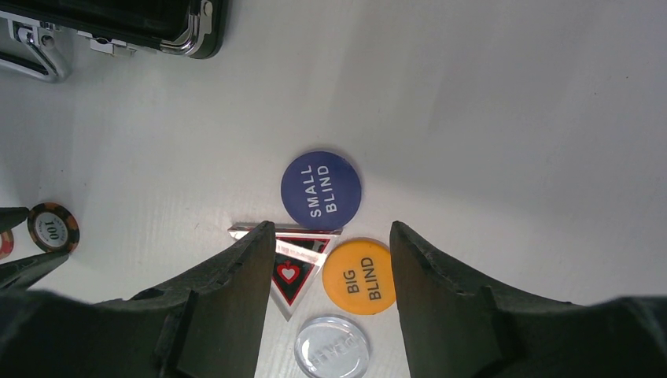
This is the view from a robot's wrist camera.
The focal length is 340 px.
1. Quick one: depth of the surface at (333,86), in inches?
7.3 in from the camera.
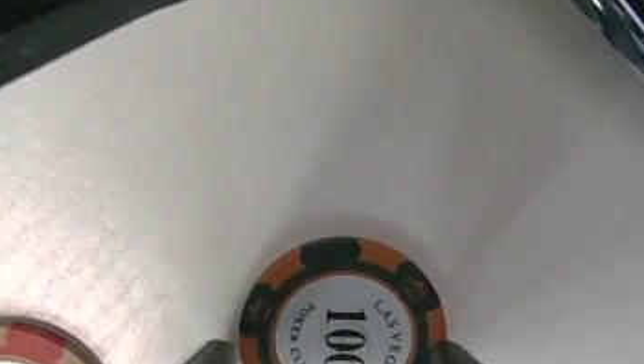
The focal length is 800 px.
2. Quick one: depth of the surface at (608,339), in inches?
6.1 in from the camera.
